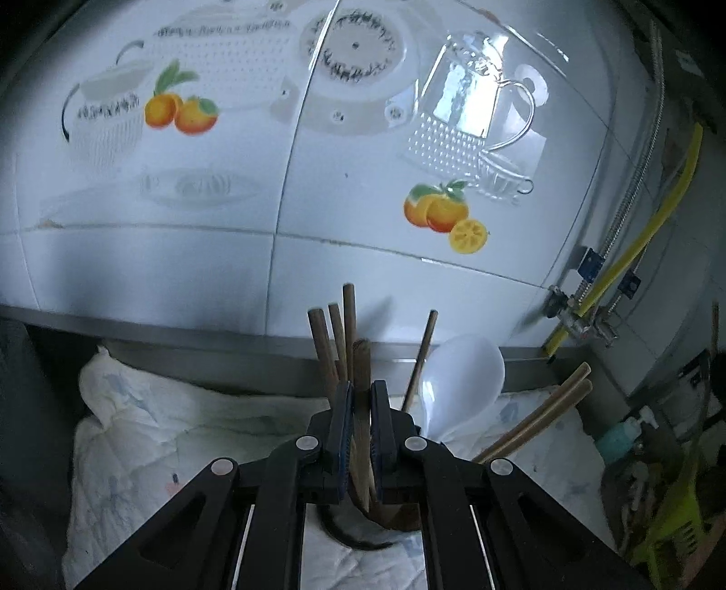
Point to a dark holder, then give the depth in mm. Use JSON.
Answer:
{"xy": [399, 518], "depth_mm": 157}

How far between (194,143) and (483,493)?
0.820ft

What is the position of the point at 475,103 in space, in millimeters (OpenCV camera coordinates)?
(93, -175, 169)

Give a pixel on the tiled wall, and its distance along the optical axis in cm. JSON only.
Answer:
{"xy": [227, 254], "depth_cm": 21.2}

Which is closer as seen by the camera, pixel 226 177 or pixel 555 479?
pixel 226 177

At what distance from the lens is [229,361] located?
0.25m

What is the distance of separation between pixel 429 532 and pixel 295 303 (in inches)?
9.12

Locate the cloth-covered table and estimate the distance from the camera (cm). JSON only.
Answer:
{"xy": [136, 431], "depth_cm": 22.3}

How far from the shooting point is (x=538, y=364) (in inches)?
15.80

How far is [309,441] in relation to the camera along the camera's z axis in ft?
0.26

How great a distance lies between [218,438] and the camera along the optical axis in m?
0.27

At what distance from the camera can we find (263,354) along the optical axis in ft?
0.84

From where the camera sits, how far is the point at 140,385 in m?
0.23

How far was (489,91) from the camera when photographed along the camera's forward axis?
16.2 cm

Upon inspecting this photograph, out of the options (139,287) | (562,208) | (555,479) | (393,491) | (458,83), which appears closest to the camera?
(393,491)

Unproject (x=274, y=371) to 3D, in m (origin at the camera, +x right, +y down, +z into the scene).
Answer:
(-0.091, 0.058, 0.270)

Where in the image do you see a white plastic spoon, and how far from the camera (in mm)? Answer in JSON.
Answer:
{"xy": [458, 386], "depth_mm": 230}

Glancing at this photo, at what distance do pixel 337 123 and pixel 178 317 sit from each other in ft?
0.75

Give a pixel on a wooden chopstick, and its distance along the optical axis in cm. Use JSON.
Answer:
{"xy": [362, 363], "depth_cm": 12.0}

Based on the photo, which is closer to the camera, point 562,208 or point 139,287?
point 139,287

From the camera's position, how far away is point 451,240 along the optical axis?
251mm

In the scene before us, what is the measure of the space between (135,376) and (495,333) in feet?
1.49
